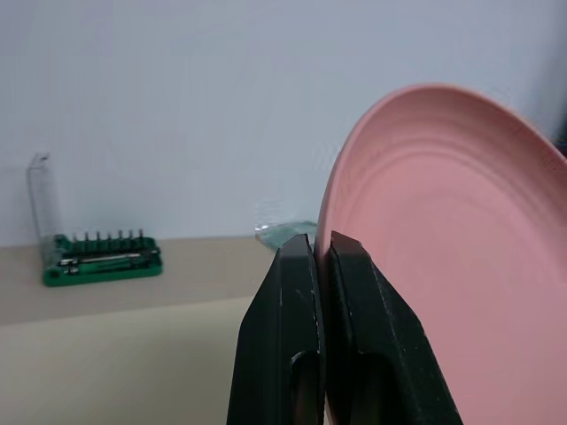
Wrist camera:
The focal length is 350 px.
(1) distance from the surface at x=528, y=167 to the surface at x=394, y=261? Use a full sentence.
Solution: The distance of the surface at x=528, y=167 from the surface at x=394, y=261 is about 10.6 centimetres.
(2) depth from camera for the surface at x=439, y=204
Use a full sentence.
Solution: From the lens, the surface at x=439, y=204 is about 15.7 centimetres away.
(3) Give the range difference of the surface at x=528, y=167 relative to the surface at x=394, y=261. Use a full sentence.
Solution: Along the optical axis, the surface at x=528, y=167 is offset behind the surface at x=394, y=261 by 4.7 centimetres.
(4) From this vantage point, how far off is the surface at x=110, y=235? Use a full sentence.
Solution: Along the camera's viewing axis, the surface at x=110, y=235 is 58.6 centimetres out.
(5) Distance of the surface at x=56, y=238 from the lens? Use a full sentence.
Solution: In camera coordinates, the surface at x=56, y=238 has a depth of 53.0 centimetres.
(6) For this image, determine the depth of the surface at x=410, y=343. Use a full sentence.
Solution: The photo places the surface at x=410, y=343 at a depth of 6.2 centimetres.
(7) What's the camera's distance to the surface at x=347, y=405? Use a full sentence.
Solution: The distance from the camera to the surface at x=347, y=405 is 6.5 centimetres.
